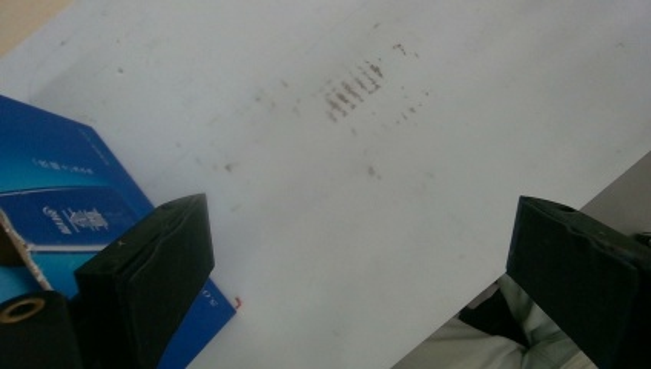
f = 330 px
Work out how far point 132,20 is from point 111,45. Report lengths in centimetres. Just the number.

3.4

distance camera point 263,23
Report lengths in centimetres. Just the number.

34.6

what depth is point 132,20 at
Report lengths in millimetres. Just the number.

349

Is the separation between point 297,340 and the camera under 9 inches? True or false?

False.

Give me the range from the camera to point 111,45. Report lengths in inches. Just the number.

13.7

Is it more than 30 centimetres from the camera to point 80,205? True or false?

False.

